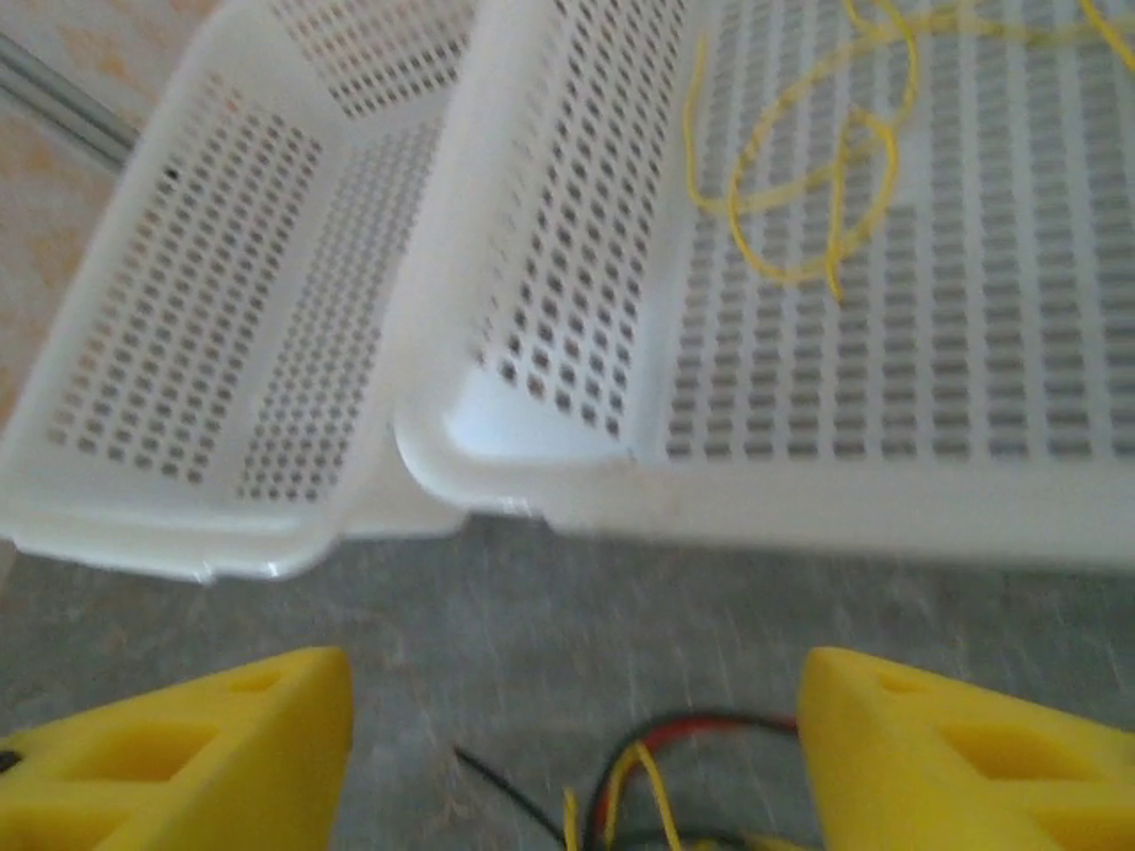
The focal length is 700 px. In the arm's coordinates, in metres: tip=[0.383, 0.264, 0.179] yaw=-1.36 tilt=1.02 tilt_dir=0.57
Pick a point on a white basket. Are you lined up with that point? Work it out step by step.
White basket: pixel (609, 380)
Where the gripper would land, going straight down: (830, 728)
Gap right in the picture: about -0.058 m
Gap up in the picture: about 0.126 m
Picture right, in the arm's axes = (cos(yaw), sin(yaw)) = (cos(-1.36), sin(-1.36)) = (0.209, -0.978)
Picture up, in the arm's axes = (-sin(yaw), cos(yaw)) = (0.978, 0.209)
Move = gap right * picture right + gap up * picture up = -0.058 * (0.209, -0.978) + 0.126 * (0.978, 0.209) = (0.111, 0.083) m
New position = tip + move = (0.383, 0.264) + (0.111, 0.083) = (0.494, 0.347) m
Distance to move = sqrt(0.111^2 + 0.083^2) = 0.139 m
Lined up (within 0.02 m)? 0.139 >= 0.02, so no
